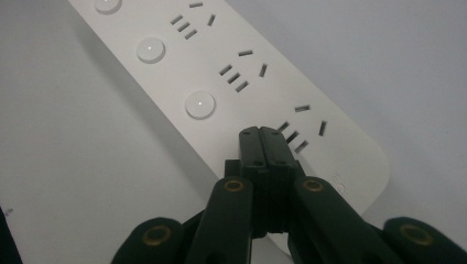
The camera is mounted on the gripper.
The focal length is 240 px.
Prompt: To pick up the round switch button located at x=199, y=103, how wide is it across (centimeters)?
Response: About 1.4 cm.

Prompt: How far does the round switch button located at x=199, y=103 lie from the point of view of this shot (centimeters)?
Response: Its depth is about 12.0 cm.

